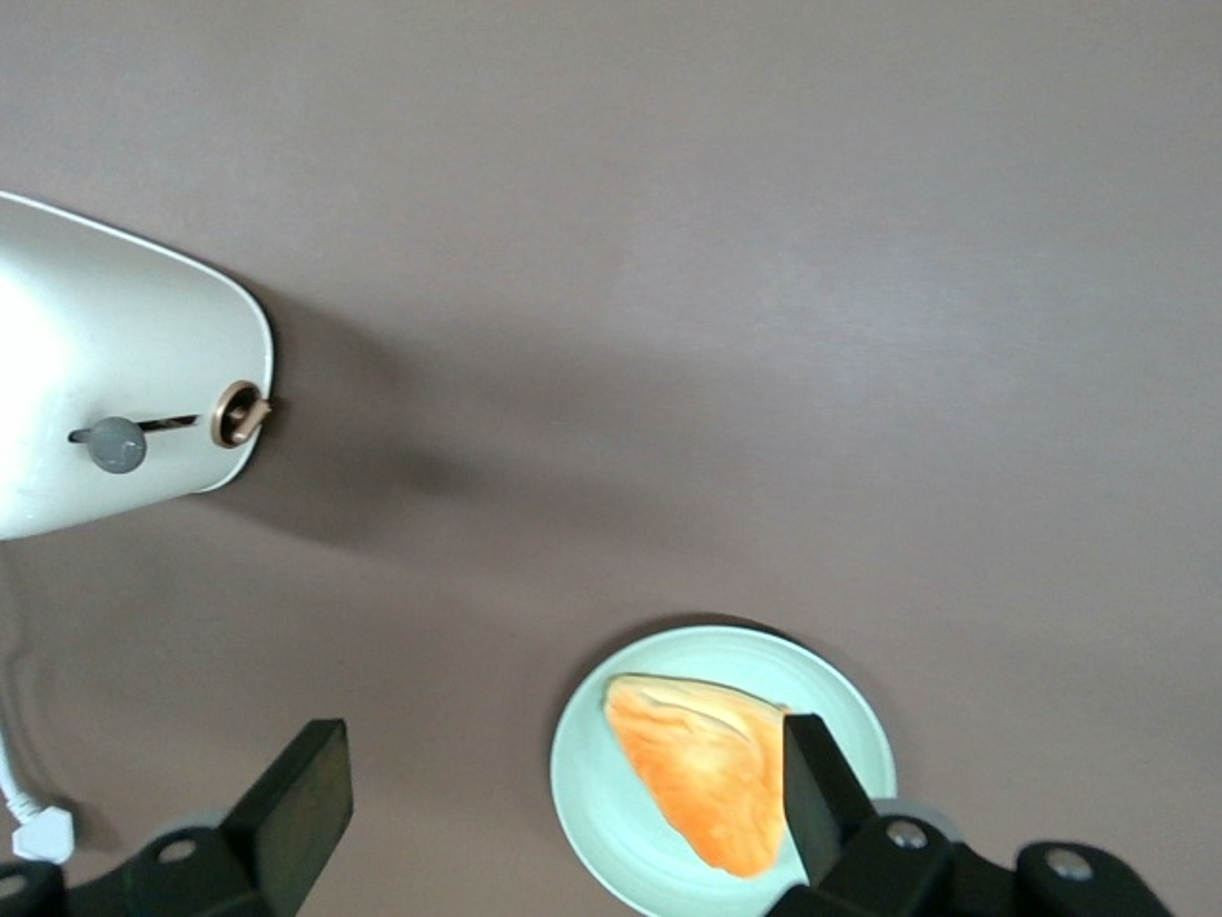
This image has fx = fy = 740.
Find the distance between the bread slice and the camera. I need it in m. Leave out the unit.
0.409

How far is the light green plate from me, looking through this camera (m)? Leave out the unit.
0.454

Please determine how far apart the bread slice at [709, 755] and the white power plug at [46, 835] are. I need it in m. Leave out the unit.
0.457

